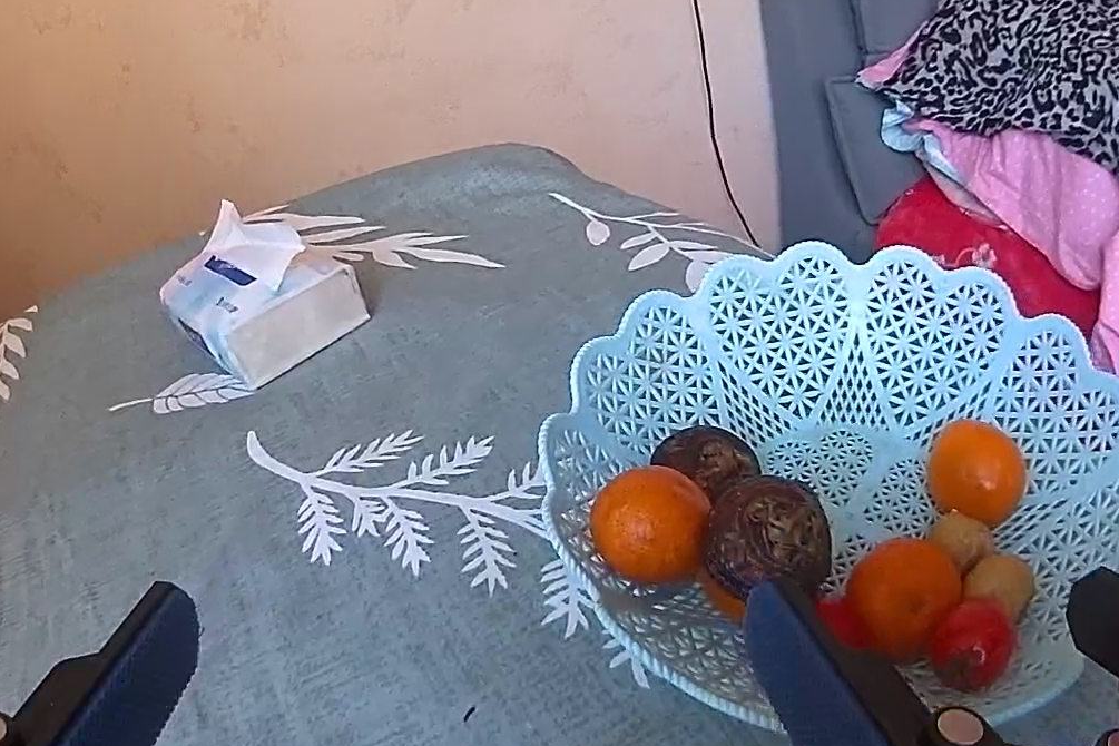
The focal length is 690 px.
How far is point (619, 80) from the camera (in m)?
1.280
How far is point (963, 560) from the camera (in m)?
0.173
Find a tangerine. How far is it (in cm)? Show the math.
Location: (647, 517)
Edge pixels: (637, 581), (658, 465)
Apparent span = √((658 - 637)² + (581 - 465)²) = 118 px
True span ≈ 3.6 cm
Distance from the camera = focal length × true span / apparent span = 690 × 3.6 / 118 = 21.1 cm
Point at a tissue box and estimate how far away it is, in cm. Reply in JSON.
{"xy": [257, 335], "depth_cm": 38.4}
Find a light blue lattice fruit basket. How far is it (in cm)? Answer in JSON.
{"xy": [840, 365], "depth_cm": 27.0}
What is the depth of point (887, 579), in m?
0.172
